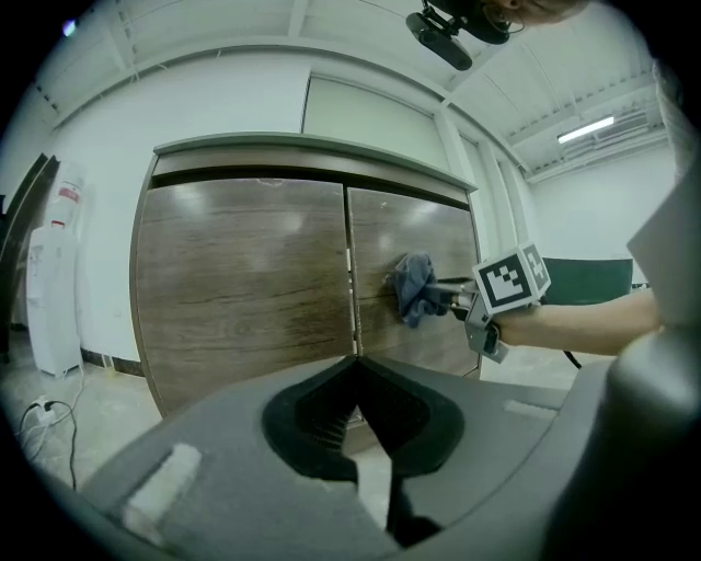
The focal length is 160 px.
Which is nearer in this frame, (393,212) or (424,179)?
(393,212)

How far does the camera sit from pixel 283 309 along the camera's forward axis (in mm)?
232

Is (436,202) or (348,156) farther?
(436,202)

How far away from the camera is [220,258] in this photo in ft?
0.663

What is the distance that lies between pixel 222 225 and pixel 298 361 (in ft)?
0.779

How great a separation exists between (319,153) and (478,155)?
2.903m

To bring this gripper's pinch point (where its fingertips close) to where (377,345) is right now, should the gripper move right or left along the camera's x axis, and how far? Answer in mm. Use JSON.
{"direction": "right", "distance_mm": 39}

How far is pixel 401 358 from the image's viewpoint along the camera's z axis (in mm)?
292

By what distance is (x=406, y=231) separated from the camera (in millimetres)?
308

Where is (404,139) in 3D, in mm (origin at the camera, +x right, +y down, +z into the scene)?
(507, -1299, 1247)

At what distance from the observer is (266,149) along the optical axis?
224mm

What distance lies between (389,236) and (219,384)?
0.380 m

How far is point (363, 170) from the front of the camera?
283mm

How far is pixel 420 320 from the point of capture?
0.280 meters

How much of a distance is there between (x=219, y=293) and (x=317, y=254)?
157 mm

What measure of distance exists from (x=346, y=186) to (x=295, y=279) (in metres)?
0.189

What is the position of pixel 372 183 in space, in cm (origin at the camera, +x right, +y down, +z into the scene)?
(4.4, -18.6, 29.9)

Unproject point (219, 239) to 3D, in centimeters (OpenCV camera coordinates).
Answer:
(-19.3, -5.6, 20.2)

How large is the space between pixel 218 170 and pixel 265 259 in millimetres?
179

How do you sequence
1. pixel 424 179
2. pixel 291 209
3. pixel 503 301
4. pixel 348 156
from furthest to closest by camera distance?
1. pixel 424 179
2. pixel 348 156
3. pixel 291 209
4. pixel 503 301

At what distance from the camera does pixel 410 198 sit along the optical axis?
31.8cm

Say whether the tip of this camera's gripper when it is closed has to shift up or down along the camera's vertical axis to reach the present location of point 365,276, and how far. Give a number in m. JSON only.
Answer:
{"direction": "up", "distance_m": 0.054}

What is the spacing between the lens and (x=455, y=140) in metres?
1.307

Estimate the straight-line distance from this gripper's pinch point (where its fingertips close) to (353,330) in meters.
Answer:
0.161

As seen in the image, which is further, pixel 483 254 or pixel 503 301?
pixel 483 254

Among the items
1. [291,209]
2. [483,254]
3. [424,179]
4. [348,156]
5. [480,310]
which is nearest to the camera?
[480,310]

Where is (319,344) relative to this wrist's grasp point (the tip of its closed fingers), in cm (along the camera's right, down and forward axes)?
(-5.8, 5.3, 13.8)
